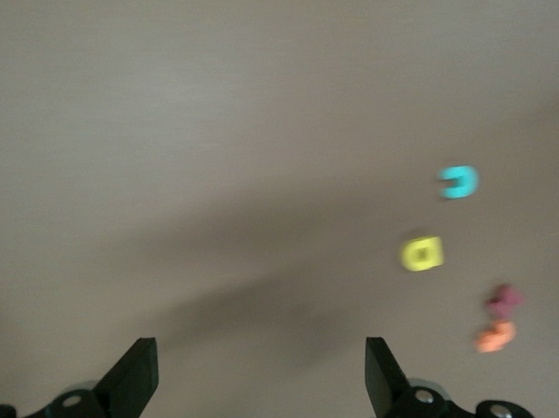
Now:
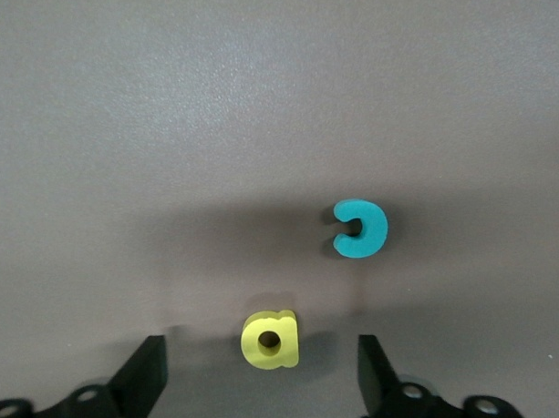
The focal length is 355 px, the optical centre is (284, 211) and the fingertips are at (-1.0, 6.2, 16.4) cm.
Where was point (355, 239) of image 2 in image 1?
[457, 188]
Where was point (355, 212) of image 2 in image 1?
[455, 174]
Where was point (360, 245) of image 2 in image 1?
[461, 190]
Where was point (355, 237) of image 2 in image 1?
[456, 187]
